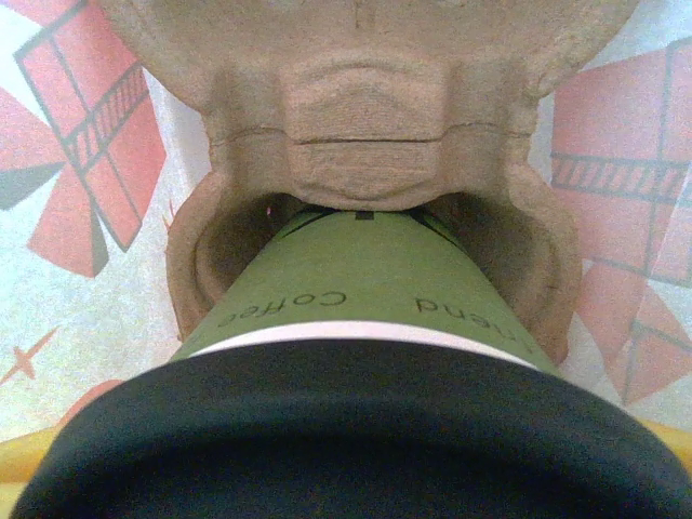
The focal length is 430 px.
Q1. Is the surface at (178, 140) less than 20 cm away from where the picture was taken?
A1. yes

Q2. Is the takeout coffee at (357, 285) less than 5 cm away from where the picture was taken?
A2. no

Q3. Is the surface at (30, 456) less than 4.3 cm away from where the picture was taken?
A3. no

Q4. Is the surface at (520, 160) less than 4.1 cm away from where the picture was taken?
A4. no

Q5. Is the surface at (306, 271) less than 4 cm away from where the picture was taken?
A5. no

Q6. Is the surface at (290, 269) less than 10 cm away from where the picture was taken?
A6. yes

